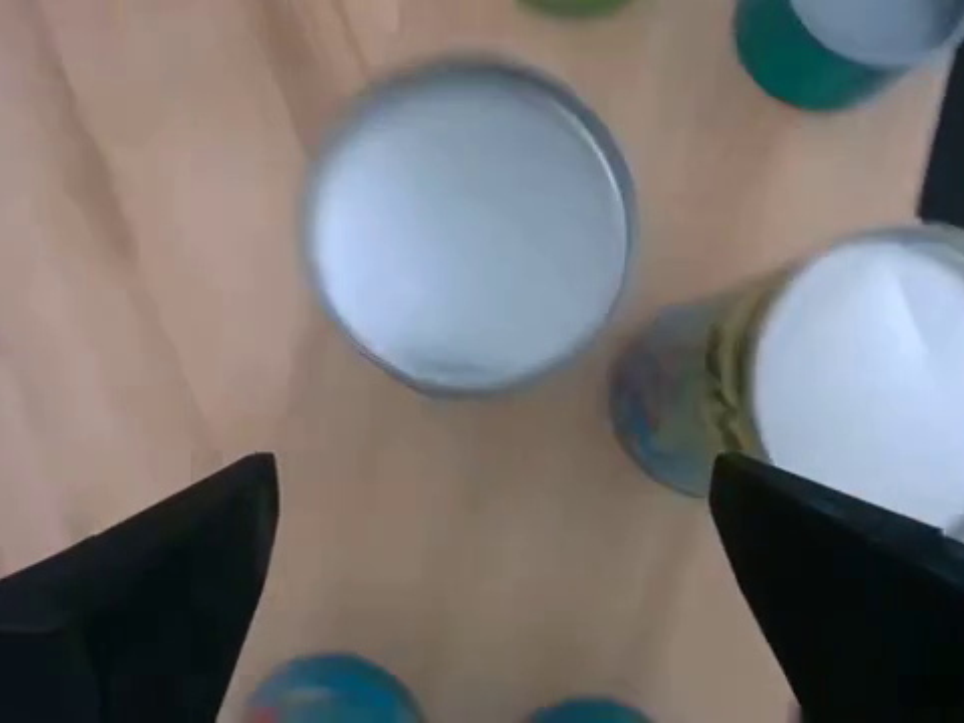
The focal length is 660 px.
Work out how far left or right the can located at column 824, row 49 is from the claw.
10.8 cm right

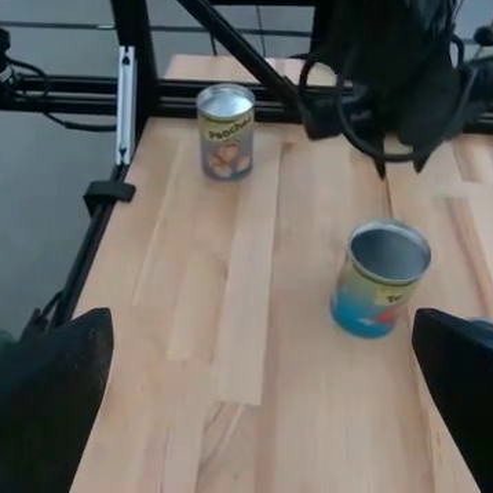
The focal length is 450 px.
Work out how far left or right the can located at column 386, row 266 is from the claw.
11.7 cm right

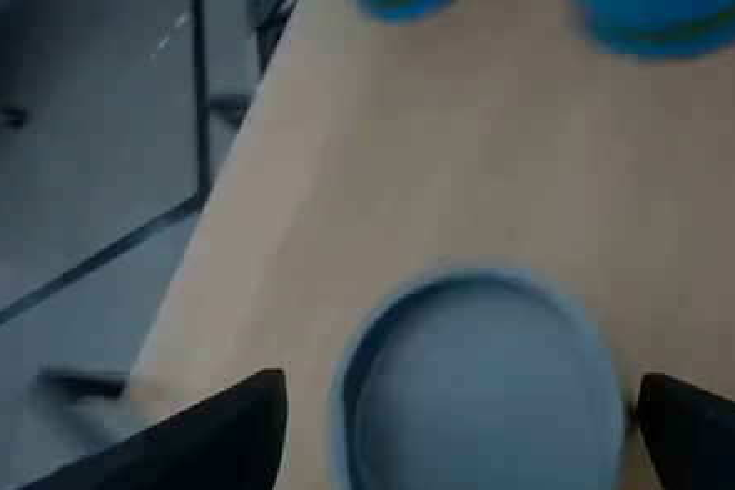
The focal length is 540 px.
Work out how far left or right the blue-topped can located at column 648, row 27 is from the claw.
4.2 cm right

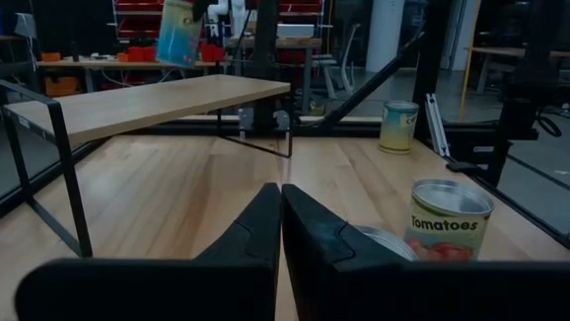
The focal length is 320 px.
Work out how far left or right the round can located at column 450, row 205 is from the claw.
17.0 cm right

